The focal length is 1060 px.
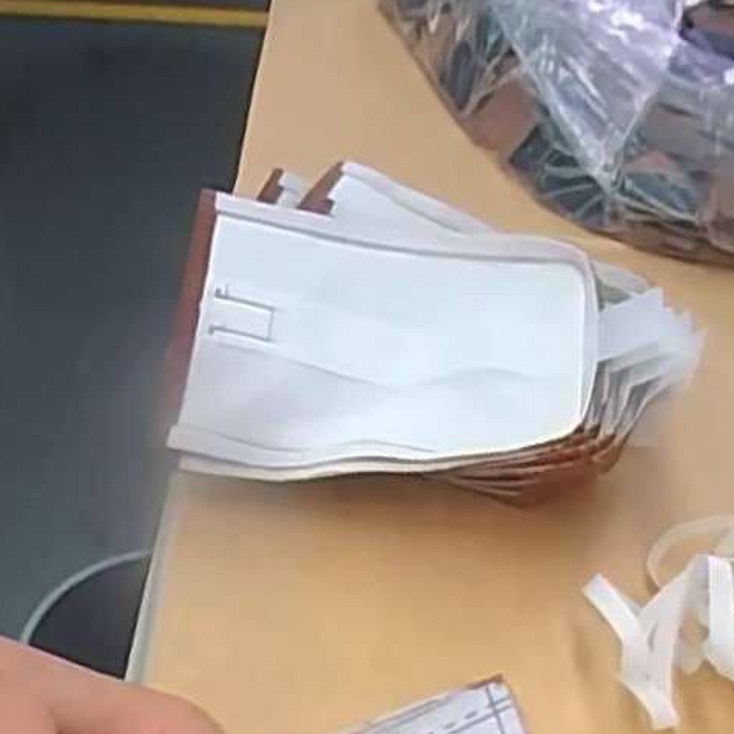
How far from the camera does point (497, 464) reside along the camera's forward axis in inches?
16.77

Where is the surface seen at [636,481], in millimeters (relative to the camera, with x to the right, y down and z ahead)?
(123, 52, 476)

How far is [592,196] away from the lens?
65.8 cm

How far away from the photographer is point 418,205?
55.8 cm

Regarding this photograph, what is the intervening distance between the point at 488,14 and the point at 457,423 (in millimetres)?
444

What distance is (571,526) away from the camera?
1.511 feet

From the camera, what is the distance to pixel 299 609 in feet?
1.503

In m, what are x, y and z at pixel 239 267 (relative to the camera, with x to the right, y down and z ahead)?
(-0.053, -0.040, 0.483)

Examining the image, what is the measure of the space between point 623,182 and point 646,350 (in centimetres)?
23.4

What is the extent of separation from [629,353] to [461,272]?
3.71 inches

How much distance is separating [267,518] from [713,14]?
2.192 ft

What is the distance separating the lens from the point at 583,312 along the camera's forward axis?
475 millimetres

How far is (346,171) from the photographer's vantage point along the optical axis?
55.6 cm

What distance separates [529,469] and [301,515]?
4.00 inches

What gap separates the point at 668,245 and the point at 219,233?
0.934ft

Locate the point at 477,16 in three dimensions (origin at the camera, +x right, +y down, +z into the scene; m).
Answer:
(0.082, -0.243, 0.810)

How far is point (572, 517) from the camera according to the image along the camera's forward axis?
463 mm

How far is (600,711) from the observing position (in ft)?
1.231
